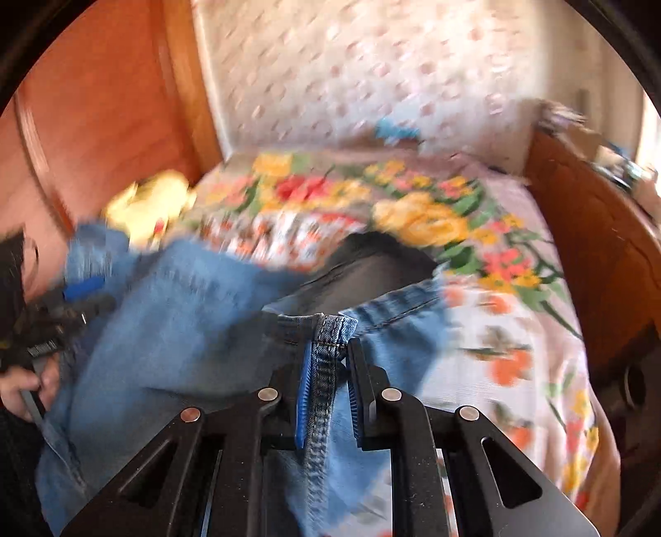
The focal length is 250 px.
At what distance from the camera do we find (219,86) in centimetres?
144.2

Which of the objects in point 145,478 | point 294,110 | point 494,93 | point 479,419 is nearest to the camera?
point 145,478

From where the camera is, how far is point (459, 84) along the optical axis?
1.100m

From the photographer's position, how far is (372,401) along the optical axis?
77 millimetres

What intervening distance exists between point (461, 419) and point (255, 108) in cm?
210.3

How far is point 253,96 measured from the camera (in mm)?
1494

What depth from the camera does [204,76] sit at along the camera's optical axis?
1.379m

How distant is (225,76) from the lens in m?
1.377

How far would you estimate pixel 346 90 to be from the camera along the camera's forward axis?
1.354 meters

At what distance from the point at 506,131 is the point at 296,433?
77.52 inches

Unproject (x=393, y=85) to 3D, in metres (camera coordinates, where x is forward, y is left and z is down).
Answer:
(1.251, -0.441, -1.280)

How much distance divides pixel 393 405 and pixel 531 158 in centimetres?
199.9

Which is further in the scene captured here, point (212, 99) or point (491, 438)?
point (212, 99)

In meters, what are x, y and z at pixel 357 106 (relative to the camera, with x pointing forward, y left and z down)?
(1.426, -0.218, -1.197)

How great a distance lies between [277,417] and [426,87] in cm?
183.5

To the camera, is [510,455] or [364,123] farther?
[364,123]

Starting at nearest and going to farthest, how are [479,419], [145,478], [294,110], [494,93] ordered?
[145,478]
[479,419]
[494,93]
[294,110]

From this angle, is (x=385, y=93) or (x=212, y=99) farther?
(x=212, y=99)

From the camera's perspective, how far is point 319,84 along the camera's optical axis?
4.452ft

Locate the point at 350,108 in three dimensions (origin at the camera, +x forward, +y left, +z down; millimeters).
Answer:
(1446, -176, -1194)

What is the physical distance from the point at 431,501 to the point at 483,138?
1932 millimetres

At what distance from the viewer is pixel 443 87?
3.794ft

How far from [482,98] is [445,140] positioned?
16.52 inches
